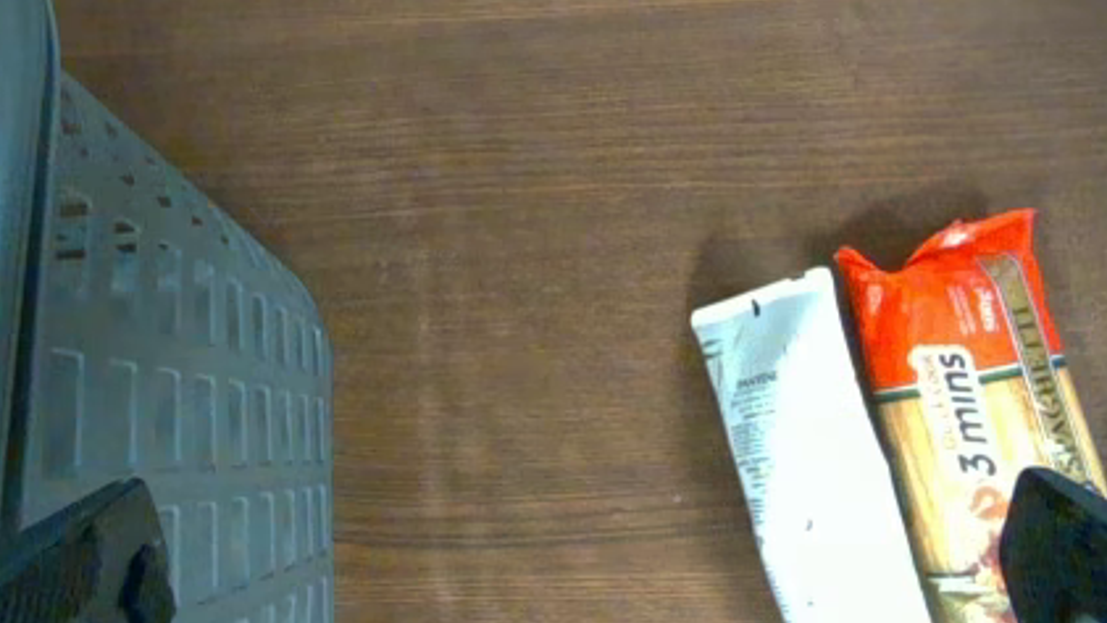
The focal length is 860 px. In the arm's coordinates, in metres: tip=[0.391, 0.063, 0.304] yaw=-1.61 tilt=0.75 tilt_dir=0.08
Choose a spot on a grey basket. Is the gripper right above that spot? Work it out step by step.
Grey basket: at (35, 335)
Spot straight below the gripper: (657, 485)
Error right in the image ≈ -0.100 m
Error up in the image ≈ 0.027 m
Image right, in the arm's axes = (cos(yaw), sin(yaw)) = (cos(-1.61), sin(-1.61)) = (-0.039, -0.999)
Image up, in the arm's axes = (-sin(yaw), cos(yaw)) = (0.999, -0.039)
Move = error right · image right + error up · image up = -0.100 · (-0.039, -0.999) + 0.027 · (0.999, -0.039) = (0.031, 0.099) m
Goal = tip + move = (0.391, 0.063) + (0.031, 0.099) = (0.422, 0.162) m
Length of the move = √(0.031² + 0.099²) = 0.104 m
Lined up (within 0.02 m)? 0.104 ≥ 0.02, so no
